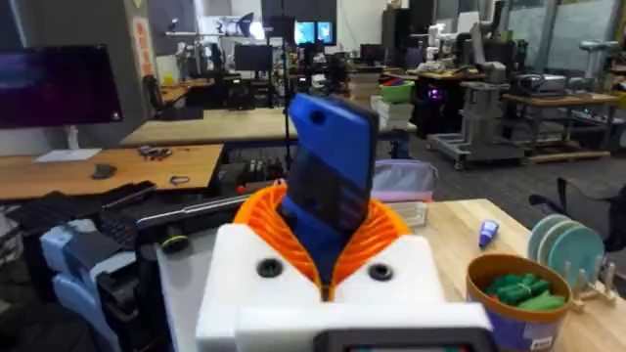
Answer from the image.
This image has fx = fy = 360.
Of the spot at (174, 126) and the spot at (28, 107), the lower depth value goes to the spot at (28, 107).
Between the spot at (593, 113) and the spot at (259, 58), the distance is 3.99 m.
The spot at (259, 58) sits 4.34 m from the camera.
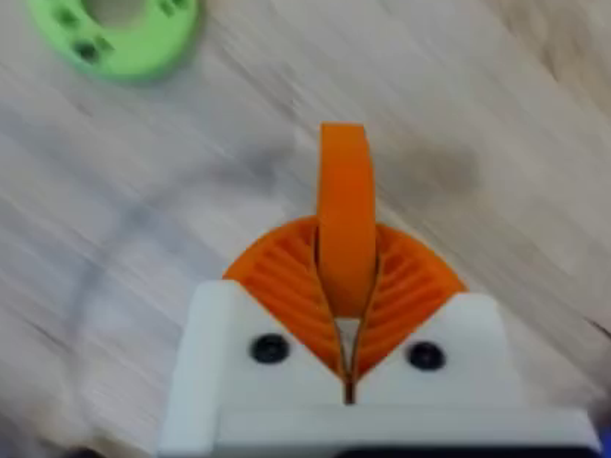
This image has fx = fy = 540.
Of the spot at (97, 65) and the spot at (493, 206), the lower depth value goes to the spot at (97, 65).
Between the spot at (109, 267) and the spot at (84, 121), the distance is 0.09 m.
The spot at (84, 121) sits 0.33 m from the camera.
